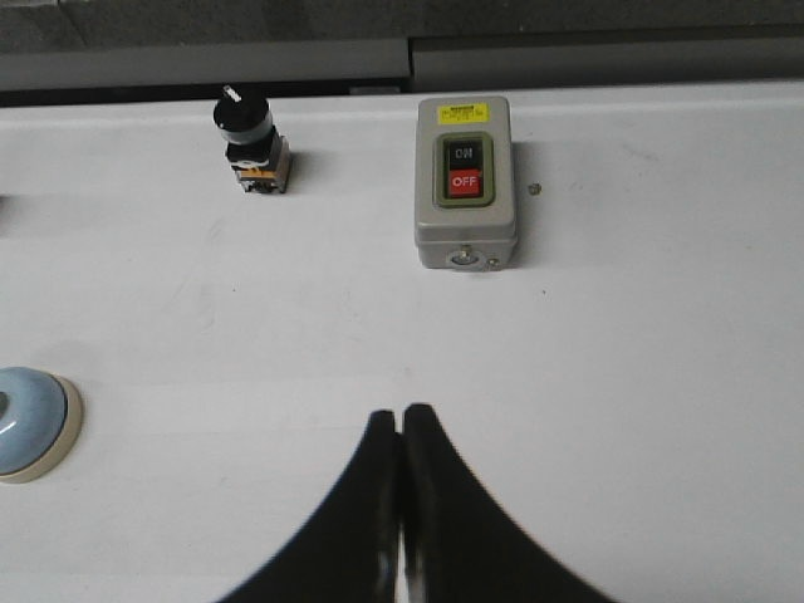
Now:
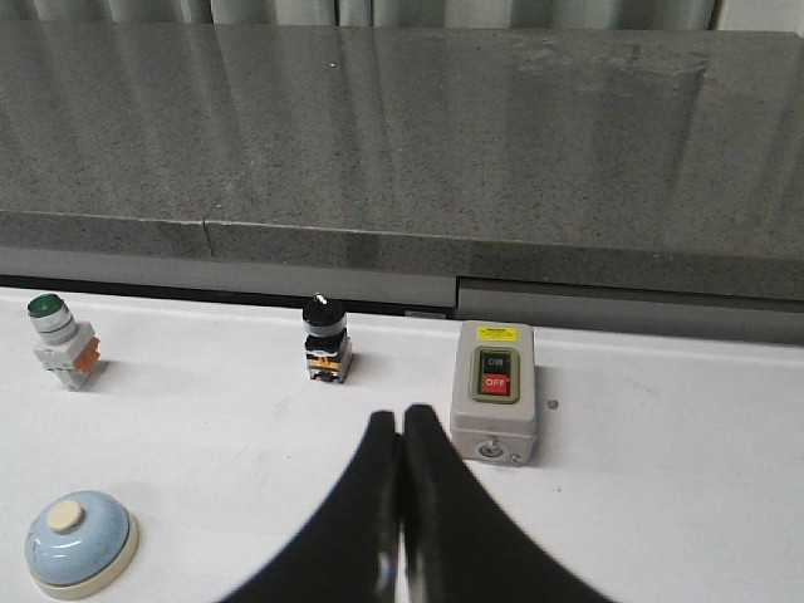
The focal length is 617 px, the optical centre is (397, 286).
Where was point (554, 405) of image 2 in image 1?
[536, 190]
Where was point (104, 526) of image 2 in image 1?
[35, 408]
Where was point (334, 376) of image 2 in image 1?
[272, 186]
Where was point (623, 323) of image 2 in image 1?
[617, 72]
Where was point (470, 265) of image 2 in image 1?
[423, 21]
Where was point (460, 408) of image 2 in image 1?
[425, 219]
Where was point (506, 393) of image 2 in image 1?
[479, 194]
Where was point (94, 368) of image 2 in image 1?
out of view
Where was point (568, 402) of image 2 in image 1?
[552, 184]
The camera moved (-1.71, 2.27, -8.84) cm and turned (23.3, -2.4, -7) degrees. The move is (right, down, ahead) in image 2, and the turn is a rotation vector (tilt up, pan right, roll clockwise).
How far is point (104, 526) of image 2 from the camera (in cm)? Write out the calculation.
Match in image 1: (35, 408)
Lens distortion: small
Without the rotation = (35, 408) rotated by (-23.3, 2.4, 7) degrees = (-18, 646)
Disparity in x = -18 − 104 = -122 px
Pixels from centre = -18 − 397 = -415 px
Depth = (focal length × move right − pixels from centre × move ahead) ÷ disparity = (617 × (-1.71) − (-415) × (-8.84)) ÷ (-122) = (-1055.07 − 3668.6) ÷ (-122) = -4723.67 ÷ (-122) = 38.7 cm
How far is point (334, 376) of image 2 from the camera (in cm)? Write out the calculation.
Match in image 1: (272, 186)
Lens distortion: small
Without the rotation = (272, 186) rotated by (-23.3, 2.4, 7) degrees = (295, 427)
Disparity in y = 427 − 376 = 51 px
Pixels from centre = 427 − 286 = 141 px
Depth = (focal length × move down − pixels from centre × move ahead) ÷ disparity = (617 × 2.27 − 141 × (-8.84)) ÷ 51 = (1400.59 − (-1246.44)) ÷ 51 = 2647.03 ÷ 51 = 51.9 cm
